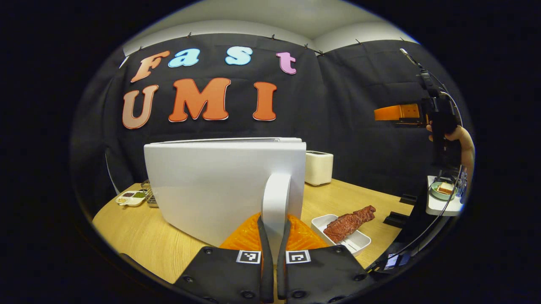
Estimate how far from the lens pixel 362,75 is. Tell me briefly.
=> Around 0.737 metres.
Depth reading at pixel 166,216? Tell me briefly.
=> Roughly 0.226 metres from the viewpoint.
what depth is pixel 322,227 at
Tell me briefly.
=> 0.271 metres or so.
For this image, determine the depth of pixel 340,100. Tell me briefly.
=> 0.936 metres.
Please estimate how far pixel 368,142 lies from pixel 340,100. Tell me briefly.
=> roughly 0.466 metres
